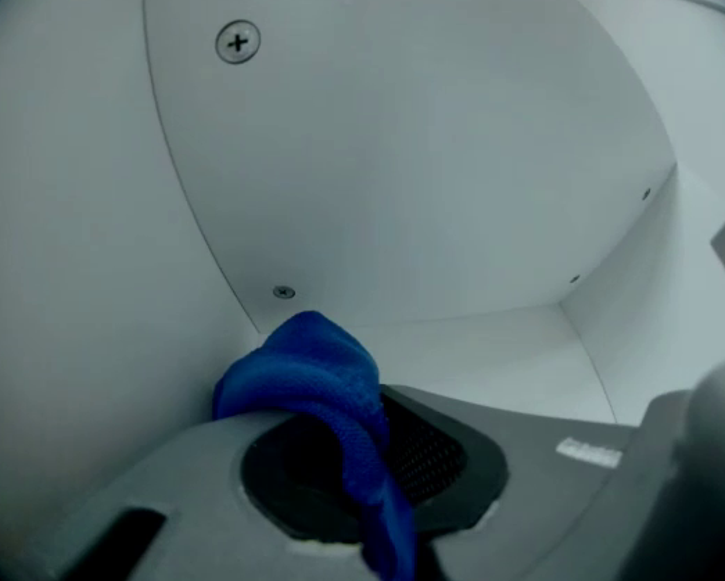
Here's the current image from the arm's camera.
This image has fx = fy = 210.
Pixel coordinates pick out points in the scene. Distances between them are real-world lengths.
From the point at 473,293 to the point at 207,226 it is 8 inches.
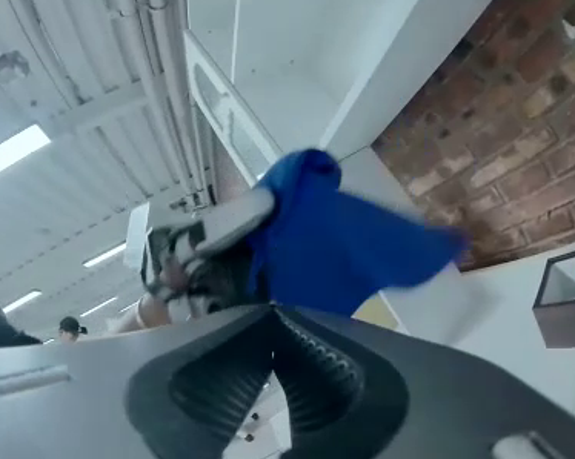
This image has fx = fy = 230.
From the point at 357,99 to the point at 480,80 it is 12 inches.
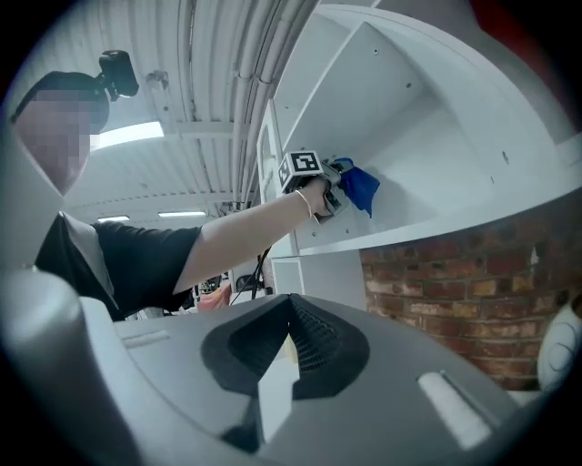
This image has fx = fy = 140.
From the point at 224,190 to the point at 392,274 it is 134 inches.
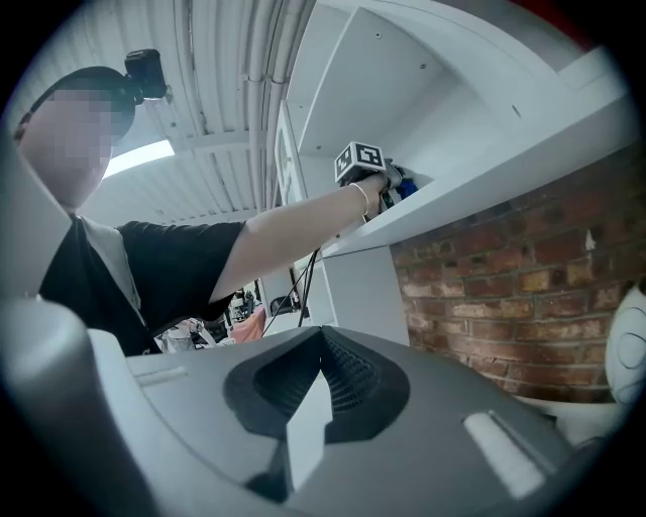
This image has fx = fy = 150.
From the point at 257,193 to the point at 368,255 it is 83 inches.
